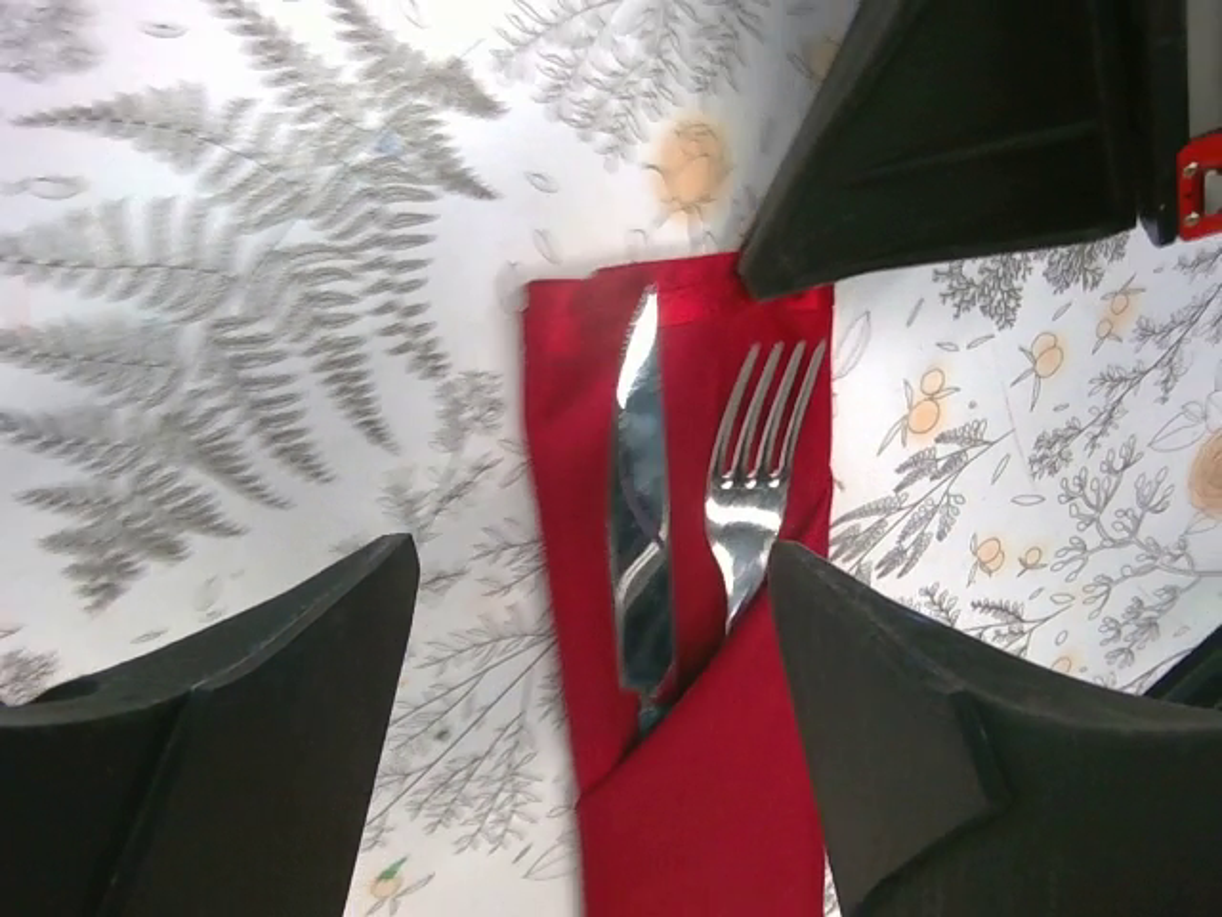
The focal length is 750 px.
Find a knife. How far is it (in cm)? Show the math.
Pixel: (638, 520)
Endpoints: (609, 511), (666, 508)
Apparent size = √((666 - 609)² + (511 - 508)²) = 57 px
Physical size ≈ 1.6 cm
Distance from the camera = focal length × physical size / apparent size = 750 × 1.6 / 57 = 21.1 cm
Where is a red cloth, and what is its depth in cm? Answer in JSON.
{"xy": [697, 822], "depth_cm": 23.9}
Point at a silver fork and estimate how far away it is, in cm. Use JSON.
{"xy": [749, 478], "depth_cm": 20.8}
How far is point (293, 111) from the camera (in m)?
0.163
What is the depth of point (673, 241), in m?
0.195
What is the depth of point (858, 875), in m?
0.098
